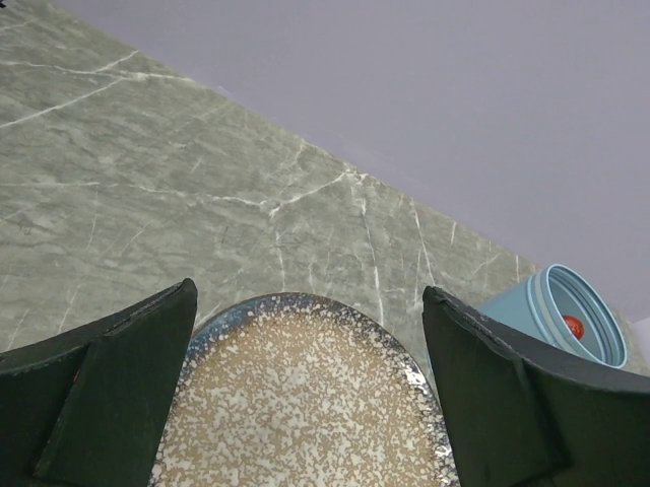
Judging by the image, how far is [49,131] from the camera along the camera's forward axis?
1.144 feet

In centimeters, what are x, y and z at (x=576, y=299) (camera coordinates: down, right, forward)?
(5.6, 26.4, 41.2)

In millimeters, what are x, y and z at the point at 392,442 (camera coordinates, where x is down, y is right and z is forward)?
(175, 61, 352)

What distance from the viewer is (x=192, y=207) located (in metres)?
0.386

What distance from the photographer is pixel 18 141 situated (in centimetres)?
32.9

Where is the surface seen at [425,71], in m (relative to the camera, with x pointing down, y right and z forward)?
(-0.211, 0.122, 0.477)

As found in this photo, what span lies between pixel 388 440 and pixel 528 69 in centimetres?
44.0

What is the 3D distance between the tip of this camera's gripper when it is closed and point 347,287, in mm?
293

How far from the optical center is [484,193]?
61.1cm

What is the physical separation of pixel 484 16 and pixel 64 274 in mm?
475

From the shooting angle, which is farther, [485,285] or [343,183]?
[485,285]

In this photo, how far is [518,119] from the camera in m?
0.515

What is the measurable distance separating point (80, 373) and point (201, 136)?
1.328 ft

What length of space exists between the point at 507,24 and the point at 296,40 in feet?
0.771

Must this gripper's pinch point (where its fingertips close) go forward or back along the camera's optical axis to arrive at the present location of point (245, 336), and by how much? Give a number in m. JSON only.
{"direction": "forward", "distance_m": 0.182}

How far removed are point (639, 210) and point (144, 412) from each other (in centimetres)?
74.7

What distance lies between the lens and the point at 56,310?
10.90 inches

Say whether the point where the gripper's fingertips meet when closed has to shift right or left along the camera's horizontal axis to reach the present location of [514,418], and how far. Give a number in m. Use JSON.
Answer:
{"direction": "right", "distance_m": 0.044}

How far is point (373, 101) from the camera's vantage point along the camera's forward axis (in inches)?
20.15

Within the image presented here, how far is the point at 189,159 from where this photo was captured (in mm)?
417

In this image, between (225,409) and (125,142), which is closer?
(225,409)

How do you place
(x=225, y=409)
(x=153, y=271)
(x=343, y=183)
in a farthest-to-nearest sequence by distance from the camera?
(x=343, y=183), (x=153, y=271), (x=225, y=409)

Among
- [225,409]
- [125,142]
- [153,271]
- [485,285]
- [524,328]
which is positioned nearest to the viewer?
[225,409]

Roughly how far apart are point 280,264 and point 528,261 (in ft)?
1.690

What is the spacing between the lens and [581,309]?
1.342ft

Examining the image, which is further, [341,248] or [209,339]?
[341,248]

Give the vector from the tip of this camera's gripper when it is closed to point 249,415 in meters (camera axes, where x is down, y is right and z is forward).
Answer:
(0.110, -0.050, 0.150)
